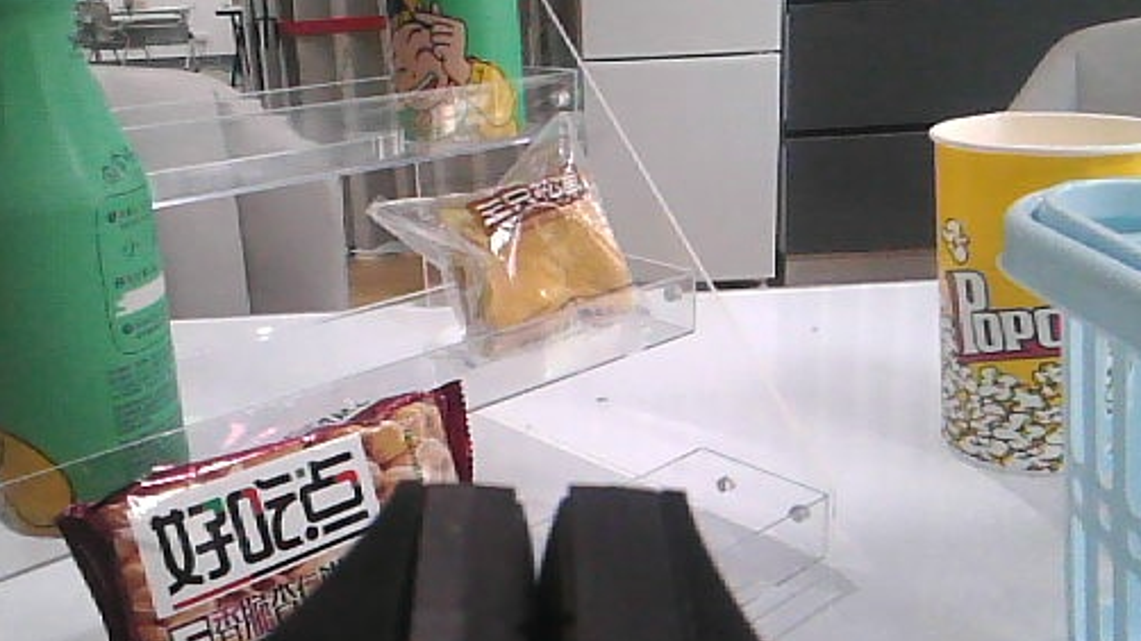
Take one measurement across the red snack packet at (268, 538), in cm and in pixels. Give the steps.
Actual span ≈ 13.6 cm
Edges: (103, 616), (469, 444)
Span in the image = √((469 − 103)² + (616 − 444)²) = 404 px
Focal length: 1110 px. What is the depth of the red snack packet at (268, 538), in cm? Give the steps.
Distance = focal length × actual span ÷ span in the image = 1110 × 13.6 ÷ 404 = 37.4 cm
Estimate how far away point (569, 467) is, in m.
0.635
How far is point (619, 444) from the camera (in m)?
0.663
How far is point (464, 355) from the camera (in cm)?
46.1
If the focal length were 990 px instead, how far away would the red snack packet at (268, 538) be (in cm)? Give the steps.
Distance = focal length × actual span ÷ span in the image = 990 × 13.6 ÷ 404 = 33.3 cm
